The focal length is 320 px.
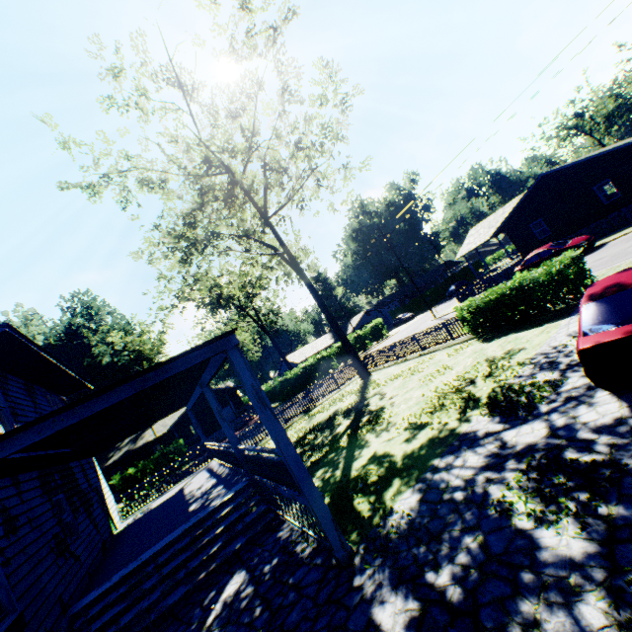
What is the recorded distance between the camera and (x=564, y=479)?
4.50 m

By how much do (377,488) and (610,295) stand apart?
5956 millimetres

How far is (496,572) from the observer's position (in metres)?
3.77

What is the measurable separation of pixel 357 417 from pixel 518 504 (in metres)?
9.54

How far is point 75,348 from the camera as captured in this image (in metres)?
52.0

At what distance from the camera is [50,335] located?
5919 centimetres

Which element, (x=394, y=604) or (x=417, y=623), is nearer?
(x=417, y=623)

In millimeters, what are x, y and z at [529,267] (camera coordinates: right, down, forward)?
(15741, -3599, 23266)

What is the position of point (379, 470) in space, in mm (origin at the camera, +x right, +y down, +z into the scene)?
(1598, 3876, 7926)

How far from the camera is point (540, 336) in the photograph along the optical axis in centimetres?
1069

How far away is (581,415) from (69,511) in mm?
14084

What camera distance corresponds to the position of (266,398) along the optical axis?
5758 mm

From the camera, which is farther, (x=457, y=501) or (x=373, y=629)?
(x=457, y=501)

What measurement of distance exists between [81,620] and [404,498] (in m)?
7.53

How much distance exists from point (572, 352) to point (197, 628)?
10.4 metres

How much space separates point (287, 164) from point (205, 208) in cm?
736

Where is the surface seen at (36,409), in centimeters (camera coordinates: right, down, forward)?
(-1033, 344, 1166)

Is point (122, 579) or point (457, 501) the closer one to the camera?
point (457, 501)

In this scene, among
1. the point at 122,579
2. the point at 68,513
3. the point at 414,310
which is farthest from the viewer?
the point at 414,310

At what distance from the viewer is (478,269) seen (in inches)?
2515

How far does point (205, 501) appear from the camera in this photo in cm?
1026

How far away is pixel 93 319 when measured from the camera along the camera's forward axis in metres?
57.5

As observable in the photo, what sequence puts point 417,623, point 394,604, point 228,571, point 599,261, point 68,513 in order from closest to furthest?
point 417,623 → point 394,604 → point 228,571 → point 68,513 → point 599,261
